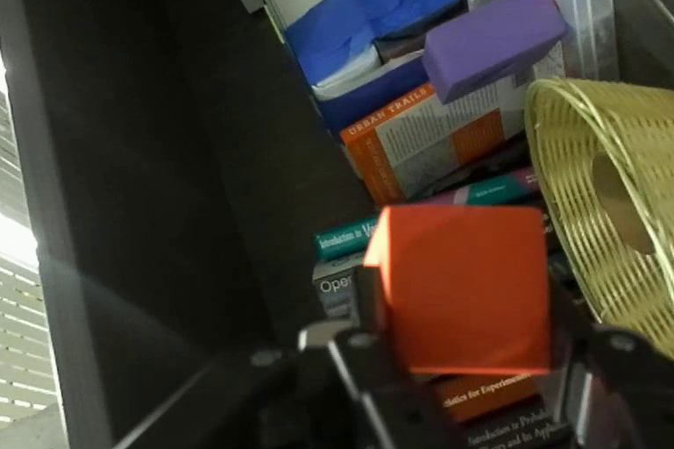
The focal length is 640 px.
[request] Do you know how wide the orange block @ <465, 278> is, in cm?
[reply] 4.0 cm
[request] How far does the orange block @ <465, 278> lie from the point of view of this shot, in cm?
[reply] 14.8 cm
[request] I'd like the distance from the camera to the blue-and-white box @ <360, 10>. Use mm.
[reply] 474 mm
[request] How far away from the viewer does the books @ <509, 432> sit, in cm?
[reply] 44.4 cm
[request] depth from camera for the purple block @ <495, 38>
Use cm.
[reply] 38.4 cm
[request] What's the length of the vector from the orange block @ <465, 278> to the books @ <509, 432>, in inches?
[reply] 13.1 in
